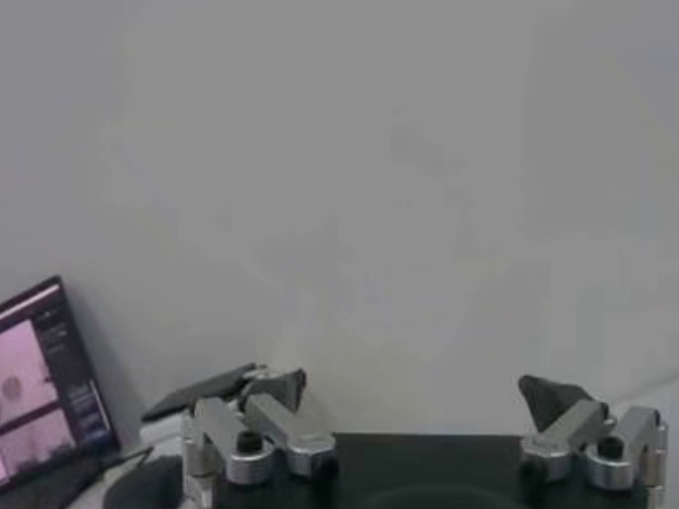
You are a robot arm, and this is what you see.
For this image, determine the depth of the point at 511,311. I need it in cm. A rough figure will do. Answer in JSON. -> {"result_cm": 65}
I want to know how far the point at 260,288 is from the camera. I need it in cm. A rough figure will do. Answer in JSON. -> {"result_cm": 72}
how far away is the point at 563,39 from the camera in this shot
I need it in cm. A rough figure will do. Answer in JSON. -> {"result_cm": 58}
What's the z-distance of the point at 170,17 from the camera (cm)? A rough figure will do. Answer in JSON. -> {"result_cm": 69}
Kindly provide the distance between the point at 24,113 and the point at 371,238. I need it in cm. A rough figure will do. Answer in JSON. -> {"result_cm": 49}
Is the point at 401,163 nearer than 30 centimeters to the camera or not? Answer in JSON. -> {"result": false}
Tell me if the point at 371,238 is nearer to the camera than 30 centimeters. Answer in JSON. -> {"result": false}
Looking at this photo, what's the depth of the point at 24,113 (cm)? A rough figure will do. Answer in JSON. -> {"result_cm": 76}
